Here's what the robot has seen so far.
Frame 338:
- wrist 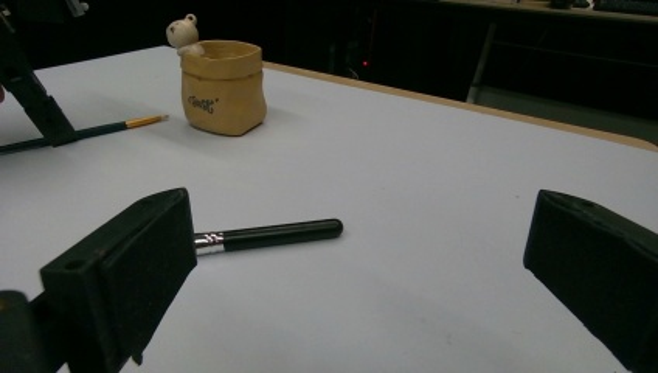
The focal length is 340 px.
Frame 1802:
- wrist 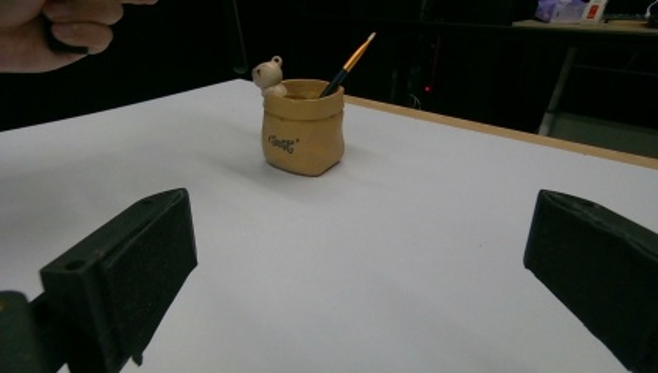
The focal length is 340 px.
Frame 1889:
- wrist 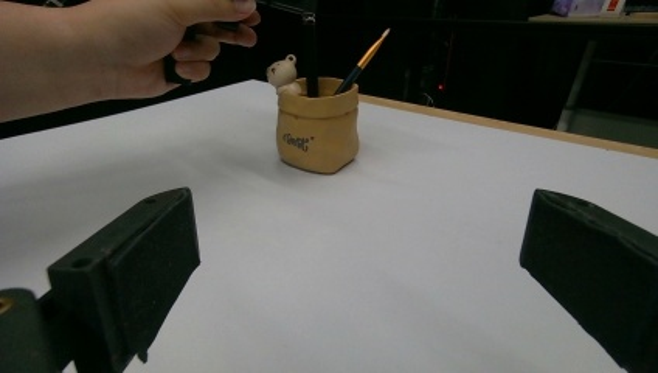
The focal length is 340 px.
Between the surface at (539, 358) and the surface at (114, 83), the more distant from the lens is the surface at (114, 83).
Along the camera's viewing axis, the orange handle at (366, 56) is 319 mm out.
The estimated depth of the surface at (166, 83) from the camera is 297 mm.
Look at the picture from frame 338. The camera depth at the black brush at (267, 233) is 206 mm.
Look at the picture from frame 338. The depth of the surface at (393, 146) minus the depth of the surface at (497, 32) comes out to -1122 mm.
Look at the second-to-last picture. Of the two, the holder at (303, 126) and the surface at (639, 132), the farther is the surface at (639, 132).
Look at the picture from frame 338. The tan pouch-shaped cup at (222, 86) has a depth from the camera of 310 mm.
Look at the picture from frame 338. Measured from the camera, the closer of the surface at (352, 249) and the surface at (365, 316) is the surface at (365, 316).
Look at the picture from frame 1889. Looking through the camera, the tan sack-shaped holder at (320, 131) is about 309 mm away.
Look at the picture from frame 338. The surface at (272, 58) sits 1478 mm from the camera.
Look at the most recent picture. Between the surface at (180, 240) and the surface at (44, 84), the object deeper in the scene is the surface at (44, 84).
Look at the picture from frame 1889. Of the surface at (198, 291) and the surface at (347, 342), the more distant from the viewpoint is the surface at (198, 291).
